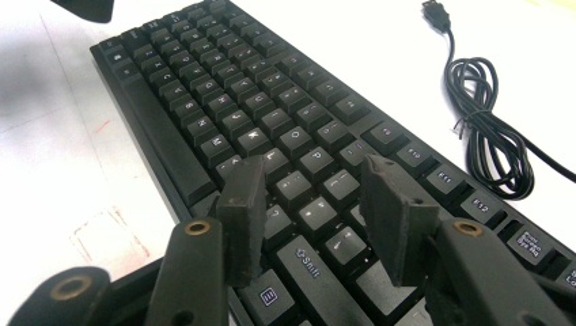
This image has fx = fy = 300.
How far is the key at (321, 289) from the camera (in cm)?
11.9
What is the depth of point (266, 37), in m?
0.23
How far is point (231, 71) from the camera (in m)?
0.20
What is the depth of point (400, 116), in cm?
19.9
